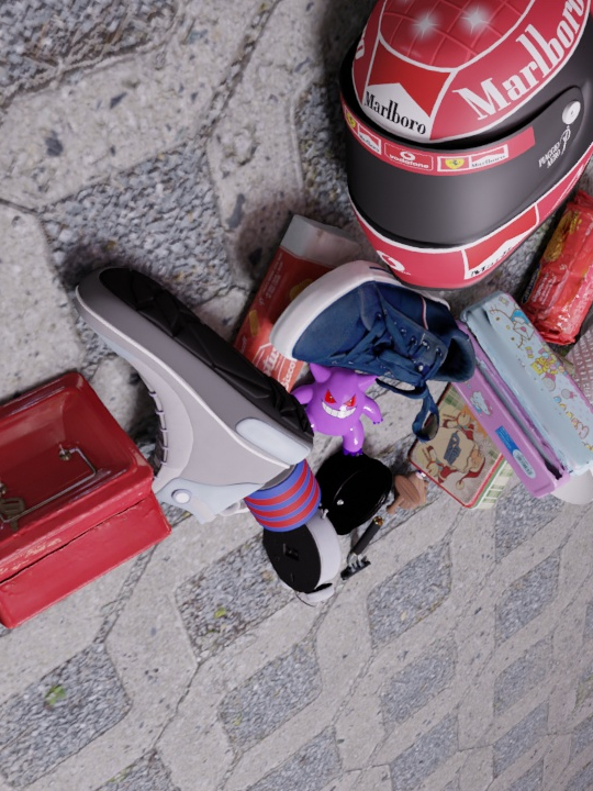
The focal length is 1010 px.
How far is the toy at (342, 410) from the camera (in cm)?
102.9
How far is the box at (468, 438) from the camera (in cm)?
117.2
